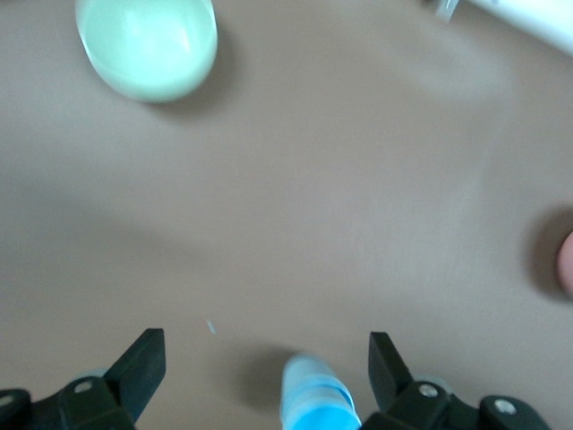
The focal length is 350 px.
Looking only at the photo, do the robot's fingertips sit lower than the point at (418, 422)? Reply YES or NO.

NO

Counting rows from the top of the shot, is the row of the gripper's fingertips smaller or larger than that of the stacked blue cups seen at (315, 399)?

smaller

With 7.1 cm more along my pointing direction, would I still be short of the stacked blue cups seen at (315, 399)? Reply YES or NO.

YES

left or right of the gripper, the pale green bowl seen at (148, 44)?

left

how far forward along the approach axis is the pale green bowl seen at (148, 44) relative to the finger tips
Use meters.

0.256

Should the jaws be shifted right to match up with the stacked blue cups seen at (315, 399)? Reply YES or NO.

YES

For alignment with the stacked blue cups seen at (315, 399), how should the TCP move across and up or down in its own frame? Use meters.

right: 0.035, down: 0.123

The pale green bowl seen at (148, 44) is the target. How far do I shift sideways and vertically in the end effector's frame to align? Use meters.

left: 0.153, up: 0.242

